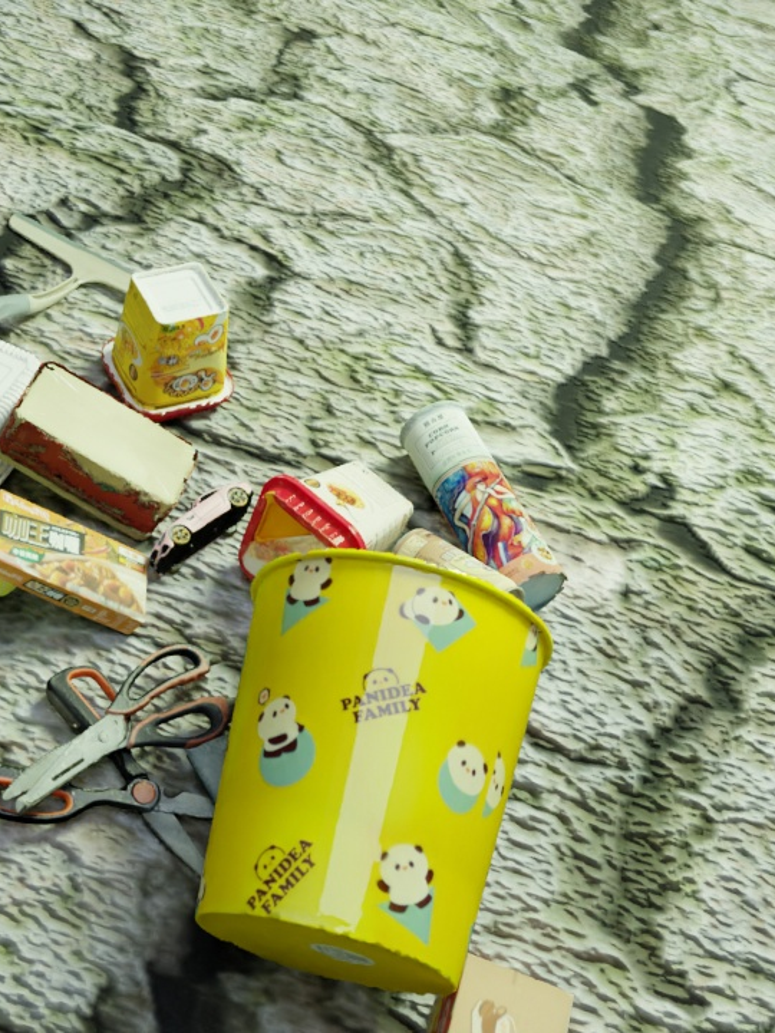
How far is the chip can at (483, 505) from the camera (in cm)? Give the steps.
Edge pixels: (421, 409), (543, 608)
True size across the view ≈ 21.9 cm
Size in pixels = √((543 - 421)² + (608 - 409)²) = 233 px
Focal length ≈ 1320 px
Distance = focal length × true size / size in pixels = 1320 × 21.9 / 233 = 124.1 cm
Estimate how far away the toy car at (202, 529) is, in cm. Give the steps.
Edge pixels: (149, 564), (251, 487)
True size across the view ≈ 11.6 cm
Size in pixels = √((251 - 149)² + (564 - 487)²) = 128 px
Distance = focal length × true size / size in pixels = 1320 × 11.6 / 128 = 119.6 cm
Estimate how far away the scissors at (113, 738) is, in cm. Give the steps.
Edge pixels: (0, 797), (230, 706)
True size across the view ≈ 19.7 cm
Size in pixels = √((230 - 0)² + (797 - 706)²) = 247 px
Distance = focal length × true size / size in pixels = 1320 × 19.7 / 247 = 105.3 cm
